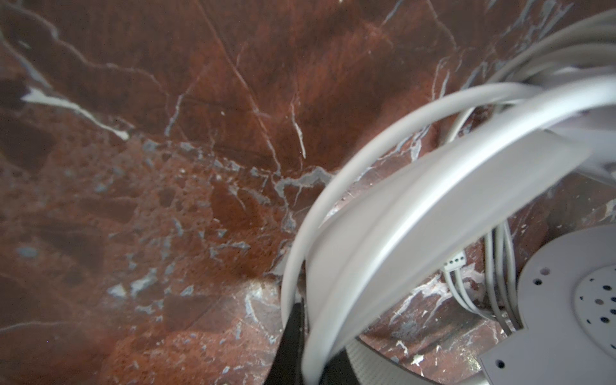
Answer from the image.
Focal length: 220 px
Give the depth of point 250,258 relative to the camera. Use centimeters.
=> about 9.8cm
Point 469,51 — depth? Use centimeters.
=> about 9.6cm
the camera and point 129,159 less than 6cm apart?
=> no
Estimate the true distance between point 129,159 and point 422,56. Use centimeters.
=> about 12.0cm
Now find how far point 250,258 is from point 62,169. Use centimeters.
=> about 7.1cm
Looking at this photo, what's the depth of point 62,169? Use centimeters.
=> about 7.2cm
Estimate, in the real 3D scene, the distance from point 469,51 to point 254,107. Use centimeters.
=> about 9.7cm
